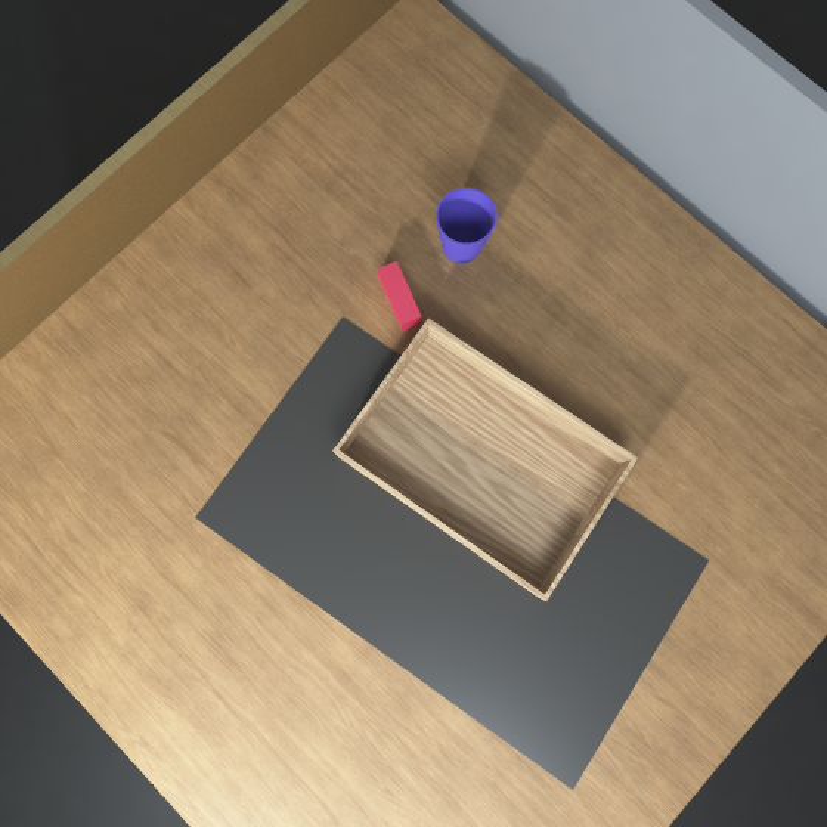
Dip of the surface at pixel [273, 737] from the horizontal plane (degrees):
0
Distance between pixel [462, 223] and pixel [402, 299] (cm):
15
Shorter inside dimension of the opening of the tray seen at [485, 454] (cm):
21
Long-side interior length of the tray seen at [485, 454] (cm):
32
